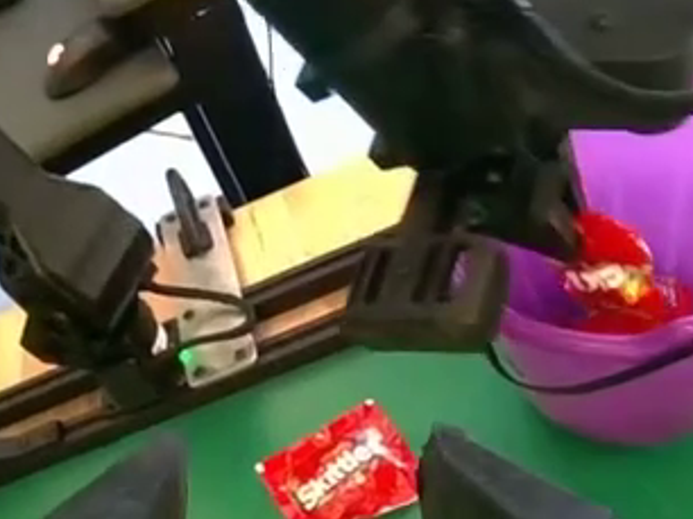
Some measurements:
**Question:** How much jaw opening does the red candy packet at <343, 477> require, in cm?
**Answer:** Probably around 8.1 cm.

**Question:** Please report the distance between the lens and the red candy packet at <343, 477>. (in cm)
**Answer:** Close to 42.3 cm.

